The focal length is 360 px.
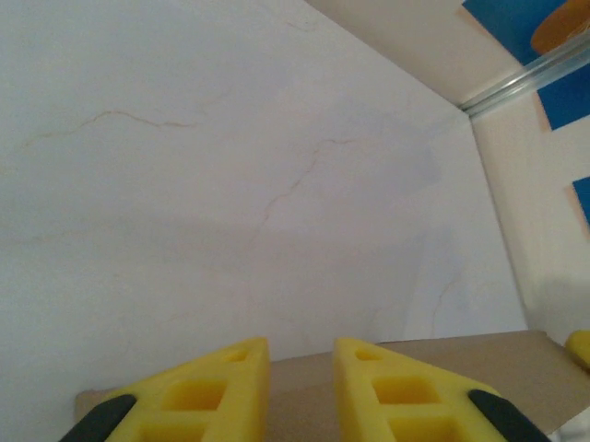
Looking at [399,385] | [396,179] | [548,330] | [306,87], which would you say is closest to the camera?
[399,385]

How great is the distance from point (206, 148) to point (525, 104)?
0.72m

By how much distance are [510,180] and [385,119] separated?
1.206ft

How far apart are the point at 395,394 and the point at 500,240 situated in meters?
0.71

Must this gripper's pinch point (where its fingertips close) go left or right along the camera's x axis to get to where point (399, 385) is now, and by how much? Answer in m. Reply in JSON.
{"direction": "right", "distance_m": 0.019}

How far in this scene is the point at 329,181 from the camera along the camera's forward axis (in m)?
0.42

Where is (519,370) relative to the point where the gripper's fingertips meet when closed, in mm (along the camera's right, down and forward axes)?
(129, 53, 115)

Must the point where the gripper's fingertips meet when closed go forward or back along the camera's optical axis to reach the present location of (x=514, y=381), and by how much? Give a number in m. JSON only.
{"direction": "forward", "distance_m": 0.102}

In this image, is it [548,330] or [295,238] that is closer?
[295,238]

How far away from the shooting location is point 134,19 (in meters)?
0.32

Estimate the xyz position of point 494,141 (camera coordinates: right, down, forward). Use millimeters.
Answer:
(432, -172, 781)

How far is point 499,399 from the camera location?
6.1cm

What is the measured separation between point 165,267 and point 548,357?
0.27 meters

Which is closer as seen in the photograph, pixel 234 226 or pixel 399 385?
pixel 399 385

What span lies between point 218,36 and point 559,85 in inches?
26.82

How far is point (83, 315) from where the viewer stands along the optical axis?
227 mm

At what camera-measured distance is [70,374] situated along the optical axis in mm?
213

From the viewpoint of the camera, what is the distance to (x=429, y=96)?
69.6 cm

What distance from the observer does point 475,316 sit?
533 mm

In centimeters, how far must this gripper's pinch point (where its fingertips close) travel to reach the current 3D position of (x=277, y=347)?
22.6

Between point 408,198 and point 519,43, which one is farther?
point 519,43

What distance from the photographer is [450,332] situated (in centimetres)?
47.8

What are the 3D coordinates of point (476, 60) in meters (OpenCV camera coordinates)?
(0.346, -0.307, 0.688)

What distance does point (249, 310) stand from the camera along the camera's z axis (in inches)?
11.88

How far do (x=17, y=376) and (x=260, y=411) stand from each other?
19.5 cm

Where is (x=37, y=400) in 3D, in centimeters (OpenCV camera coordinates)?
(-14.4, 10.0, 20.0)

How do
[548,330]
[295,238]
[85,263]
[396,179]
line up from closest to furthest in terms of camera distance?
[85,263], [295,238], [396,179], [548,330]
